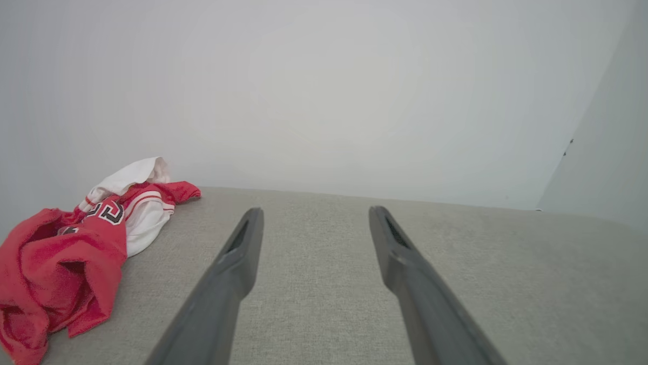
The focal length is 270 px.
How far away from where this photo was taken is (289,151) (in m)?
0.54

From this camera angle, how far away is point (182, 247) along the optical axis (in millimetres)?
300

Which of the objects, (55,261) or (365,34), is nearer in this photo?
(55,261)

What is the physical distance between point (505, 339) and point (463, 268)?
0.08m

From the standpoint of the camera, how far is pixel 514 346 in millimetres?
225

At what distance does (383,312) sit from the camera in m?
0.24

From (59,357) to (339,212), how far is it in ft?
1.01

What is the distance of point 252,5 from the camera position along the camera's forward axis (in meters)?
0.43

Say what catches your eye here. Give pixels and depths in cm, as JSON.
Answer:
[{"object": "garment", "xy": [65, 252], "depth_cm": 20.0}]

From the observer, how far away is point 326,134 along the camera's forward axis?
526 millimetres

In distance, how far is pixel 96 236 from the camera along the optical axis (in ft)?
0.75

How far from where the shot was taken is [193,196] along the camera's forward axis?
1.259 feet

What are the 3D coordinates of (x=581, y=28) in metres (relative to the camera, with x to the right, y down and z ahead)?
(0.463, -0.275, 0.445)

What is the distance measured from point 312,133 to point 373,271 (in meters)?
0.32

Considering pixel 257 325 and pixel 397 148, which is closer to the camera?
pixel 257 325

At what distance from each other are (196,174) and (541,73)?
2.337 ft

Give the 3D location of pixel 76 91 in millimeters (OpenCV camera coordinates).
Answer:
(-464, -171, 459)

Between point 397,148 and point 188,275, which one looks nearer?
point 188,275
